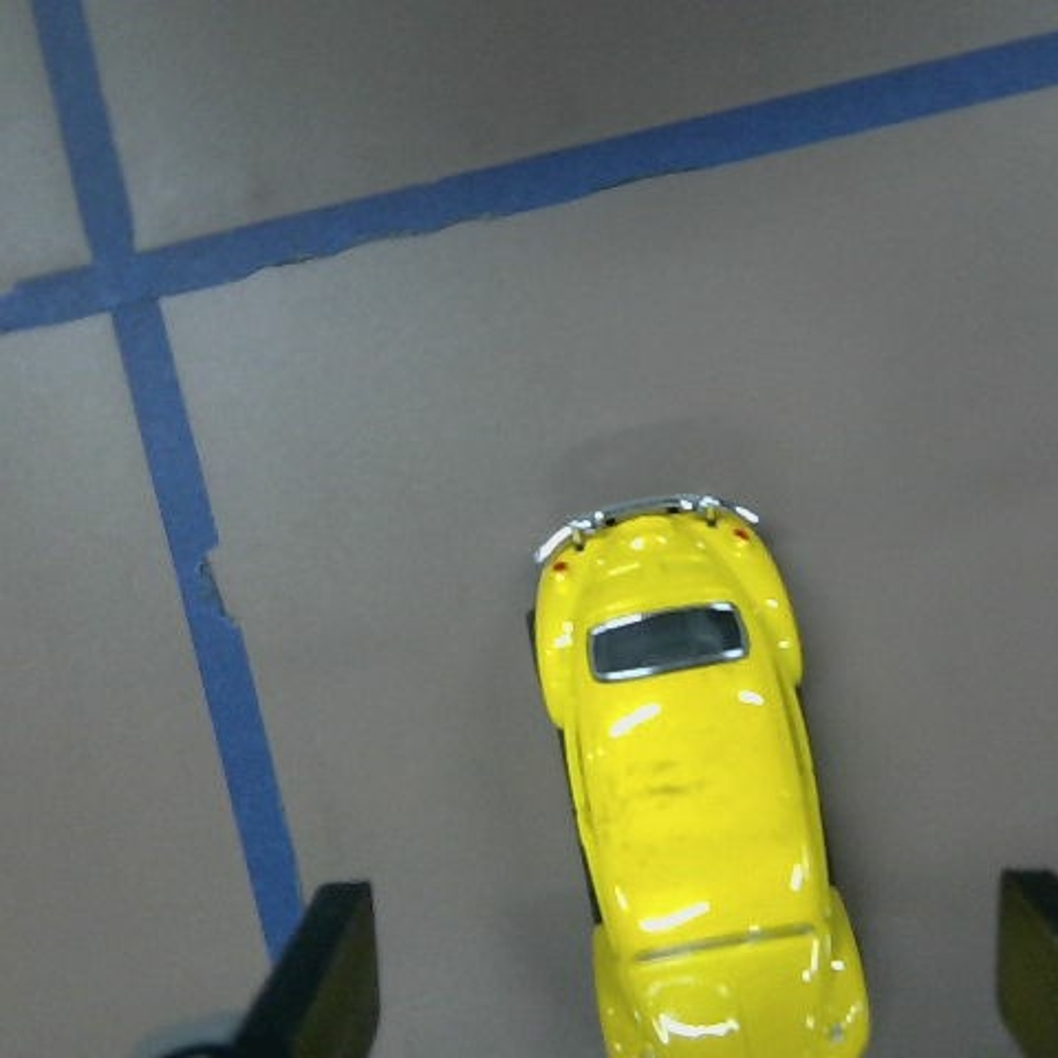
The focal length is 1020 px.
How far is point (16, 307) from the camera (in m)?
0.200
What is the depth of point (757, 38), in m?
0.194
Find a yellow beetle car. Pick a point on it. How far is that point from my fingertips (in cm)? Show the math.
Where the fingertips would meet: at (681, 905), depth ≈ 16.0 cm
Yellow beetle car: at (666, 638), depth ≈ 17.1 cm
Forward = object depth − fingertip depth = 17.1 − 16.0 = 1.1 cm
Right of the fingertips ≈ -0.2 cm
Down from the fingertips ≈ -4.1 cm
Distance = √(forward² + right² + down²) = √(1.1² + (-0.2)² + (-4.1)²) = 4.2 cm
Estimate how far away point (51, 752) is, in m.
0.203
